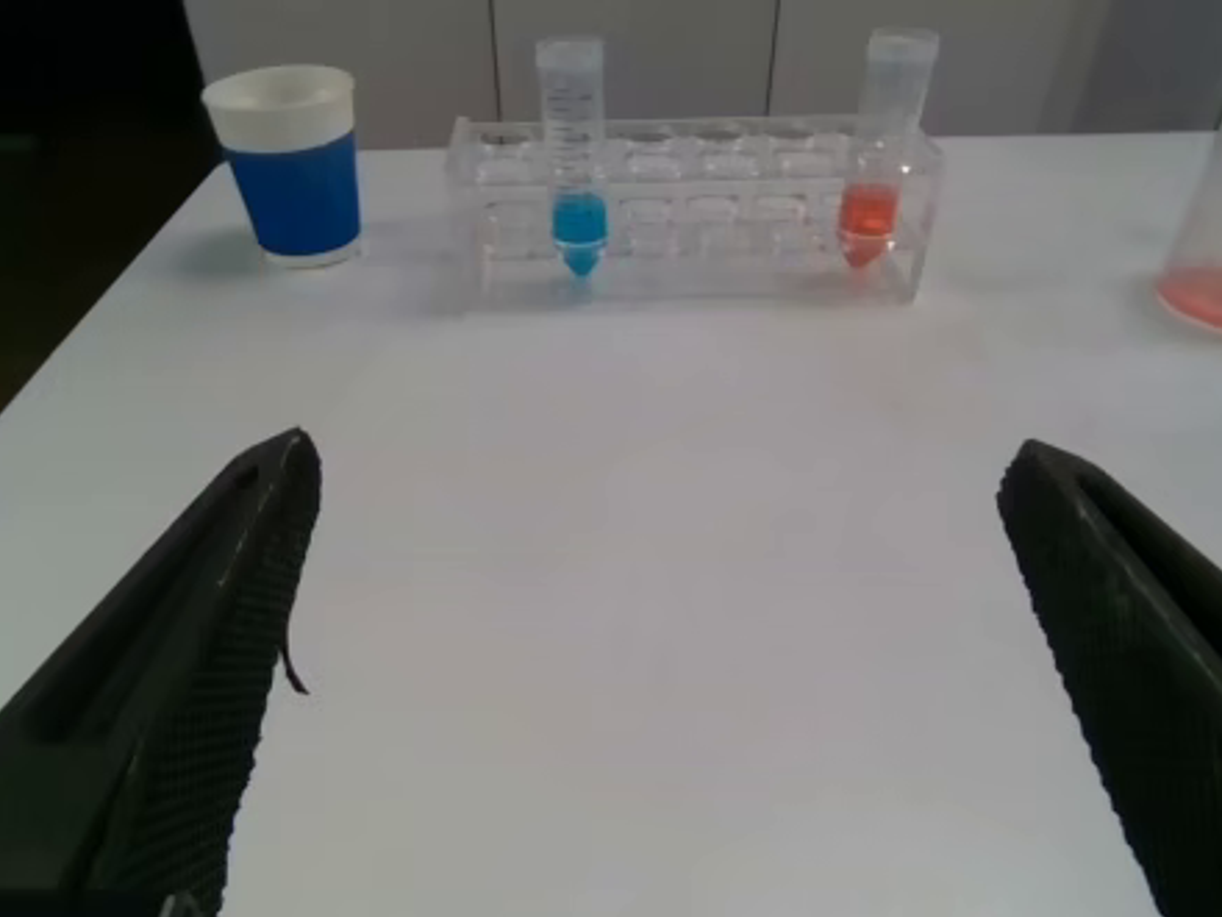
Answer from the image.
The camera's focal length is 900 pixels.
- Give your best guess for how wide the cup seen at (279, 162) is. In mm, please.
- Roughly 64 millimetres.
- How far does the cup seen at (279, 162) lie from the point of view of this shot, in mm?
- Roughly 465 millimetres.
